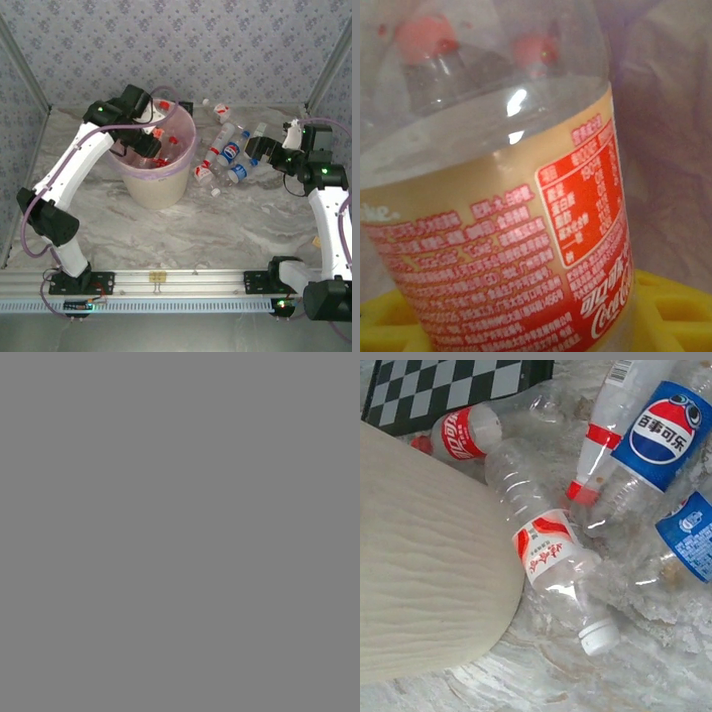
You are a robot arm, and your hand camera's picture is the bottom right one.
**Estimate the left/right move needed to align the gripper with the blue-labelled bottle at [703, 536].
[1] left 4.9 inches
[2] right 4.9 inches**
2

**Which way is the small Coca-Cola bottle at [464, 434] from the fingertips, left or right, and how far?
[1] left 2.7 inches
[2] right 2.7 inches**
1

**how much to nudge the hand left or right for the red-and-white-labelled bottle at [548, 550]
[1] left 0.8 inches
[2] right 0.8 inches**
2

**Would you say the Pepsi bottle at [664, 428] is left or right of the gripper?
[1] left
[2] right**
2

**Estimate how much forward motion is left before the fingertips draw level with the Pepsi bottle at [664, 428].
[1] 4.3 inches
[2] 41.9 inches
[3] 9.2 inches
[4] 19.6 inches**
3

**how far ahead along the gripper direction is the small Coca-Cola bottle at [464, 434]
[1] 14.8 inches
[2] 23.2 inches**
1

